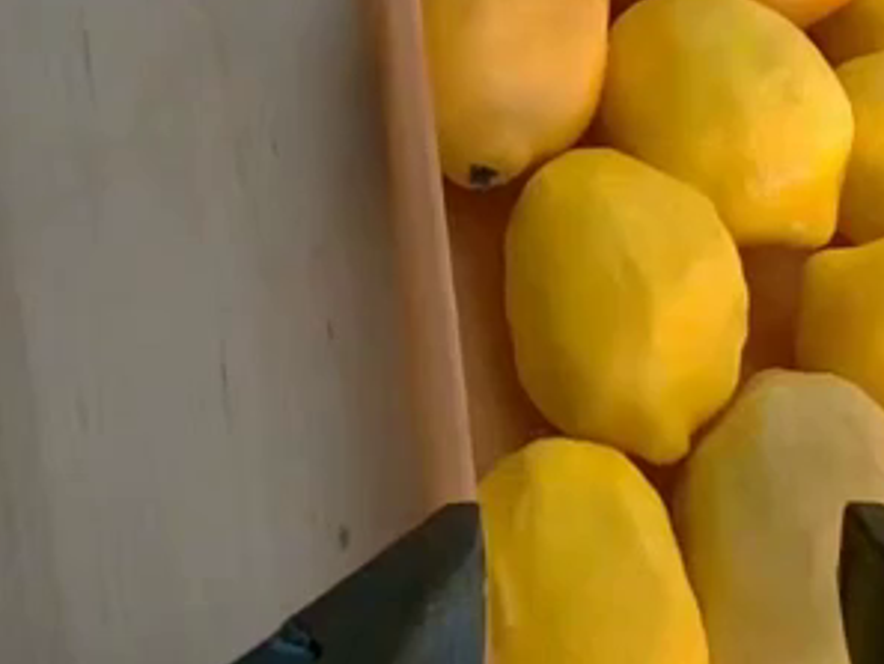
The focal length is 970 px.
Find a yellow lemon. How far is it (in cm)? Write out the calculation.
Location: (727, 105)
Opposite edges: (619, 18), (837, 189)
Apparent size = sqrt((837 - 619)^2 + (189 - 18)^2) = 277 px
Actual size ≈ 6.4 cm
Depth = focal length * actual size / apparent size = 970 * 6.4 / 277 = 22.4 cm
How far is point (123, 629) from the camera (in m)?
0.184
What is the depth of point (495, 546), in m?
0.174
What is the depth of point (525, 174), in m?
0.221
